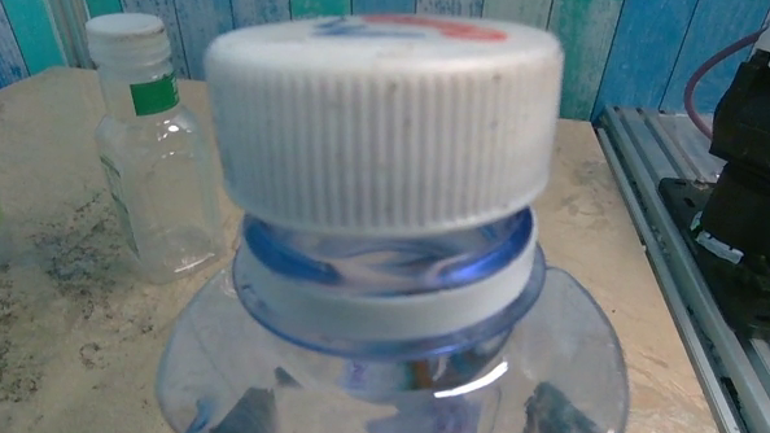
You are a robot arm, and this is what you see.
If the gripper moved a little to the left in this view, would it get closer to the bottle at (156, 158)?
yes
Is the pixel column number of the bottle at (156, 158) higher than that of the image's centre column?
no
